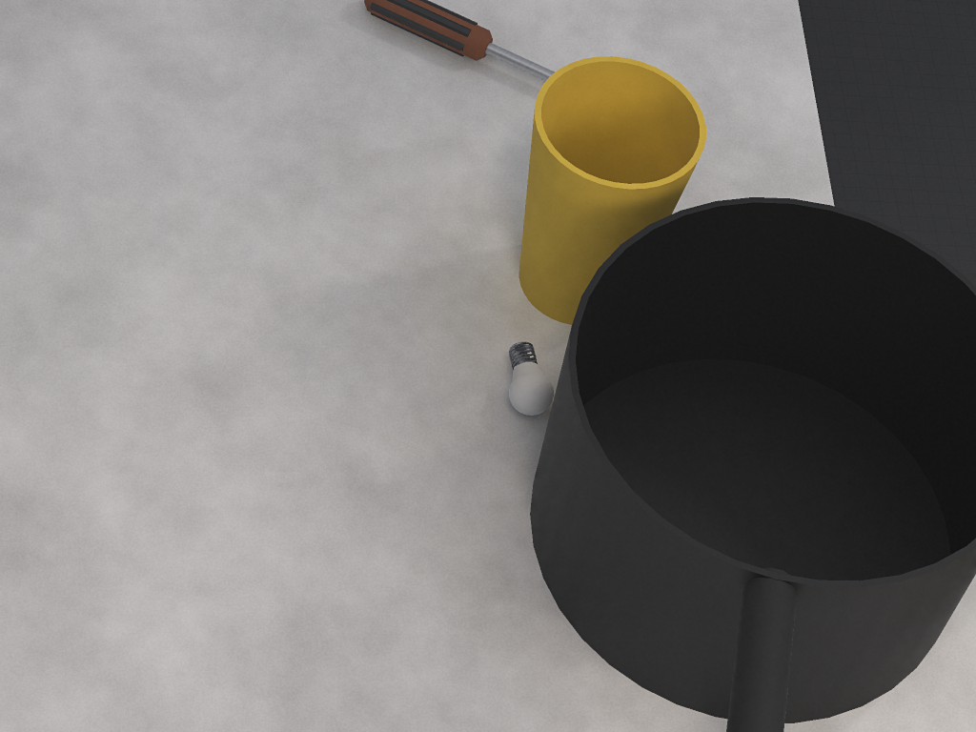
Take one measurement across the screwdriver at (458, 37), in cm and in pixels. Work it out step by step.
Physical span ~ 1.8 cm
Opposite edges: (452, 52), (467, 18)
Span in the image = sqrt((467 - 452)**2 + (52 - 18)**2) = 37 px
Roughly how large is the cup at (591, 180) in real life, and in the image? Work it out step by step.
Physical span ~ 12.7 cm
Opposite edges: (531, 301), (649, 65)
Span in the image = sqrt((649 - 531)**2 + (301 - 65)**2) = 264 px
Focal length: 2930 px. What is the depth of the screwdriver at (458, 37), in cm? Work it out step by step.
Depth = focal length * physical span / span in the image = 2930 * 1.8 / 37 = 142.5 cm
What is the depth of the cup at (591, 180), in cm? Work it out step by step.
Depth = focal length * physical span / span in the image = 2930 * 12.7 / 264 = 141.0 cm
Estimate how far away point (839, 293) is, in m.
1.315
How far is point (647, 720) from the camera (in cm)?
124.5
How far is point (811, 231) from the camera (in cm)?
128.9
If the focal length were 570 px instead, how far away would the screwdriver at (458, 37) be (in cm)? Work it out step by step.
Depth = focal length * physical span / span in the image = 570 * 1.8 / 37 = 27.7 cm
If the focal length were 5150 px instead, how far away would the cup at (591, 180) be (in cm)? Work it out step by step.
Depth = focal length * physical span / span in the image = 5150 * 12.7 / 264 = 247.7 cm
